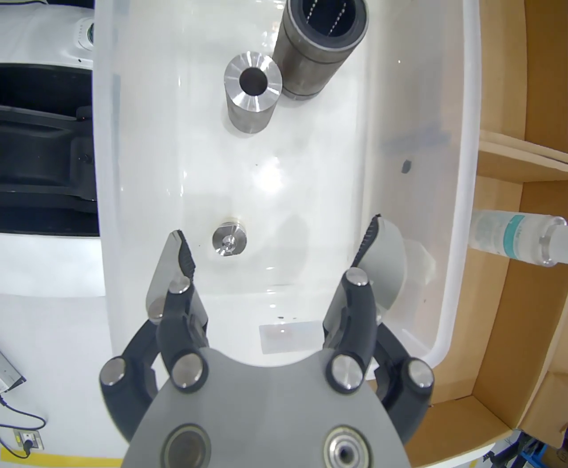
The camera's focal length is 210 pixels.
### what's the real distance the translucent tray at [461, 133] to the dark linear bearing at [319, 44]
~9.6 centimetres.

### what's the real distance pixel [351, 391] to the small metal stud at [228, 239]
~12.4 centimetres.

### what's the real distance pixel [233, 289] to the bored steel sleeve at [253, 90]
~16.9 centimetres.

